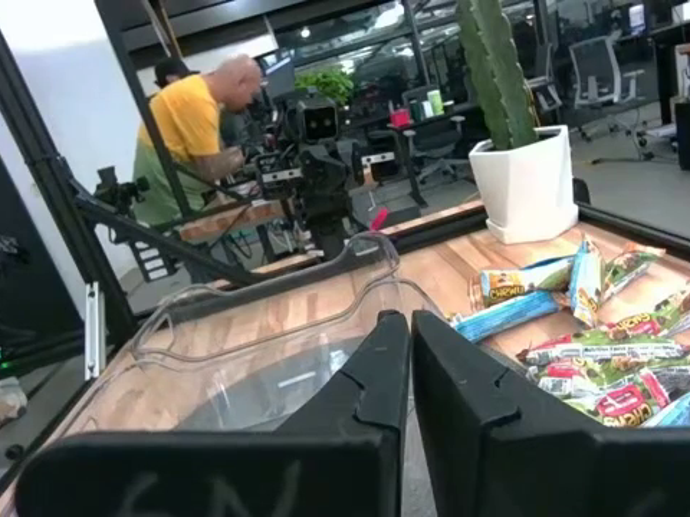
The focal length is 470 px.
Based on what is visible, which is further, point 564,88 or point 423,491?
point 564,88

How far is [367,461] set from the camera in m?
0.03

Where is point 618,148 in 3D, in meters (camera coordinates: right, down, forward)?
(2.542, -1.021, 4.177)

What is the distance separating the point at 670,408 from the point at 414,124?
4219 mm

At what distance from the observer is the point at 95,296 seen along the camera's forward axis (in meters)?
0.73

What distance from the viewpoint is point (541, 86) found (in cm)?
484.3

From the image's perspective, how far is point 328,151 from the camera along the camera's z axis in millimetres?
605

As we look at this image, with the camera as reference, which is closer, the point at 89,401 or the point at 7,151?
the point at 89,401

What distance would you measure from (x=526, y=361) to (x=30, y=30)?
2.57 meters

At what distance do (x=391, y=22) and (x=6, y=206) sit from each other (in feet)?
11.94

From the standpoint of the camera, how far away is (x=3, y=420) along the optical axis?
2.60 meters

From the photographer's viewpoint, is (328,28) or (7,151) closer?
(7,151)

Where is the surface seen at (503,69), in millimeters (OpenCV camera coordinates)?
(211, -251, 608)

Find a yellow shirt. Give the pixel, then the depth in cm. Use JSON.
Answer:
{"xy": [196, 122], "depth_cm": 195.2}

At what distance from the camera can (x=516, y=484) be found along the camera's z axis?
2.01 inches

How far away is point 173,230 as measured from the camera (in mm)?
1855

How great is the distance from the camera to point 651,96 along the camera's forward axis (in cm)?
430.9

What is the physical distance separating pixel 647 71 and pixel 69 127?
476.4 centimetres
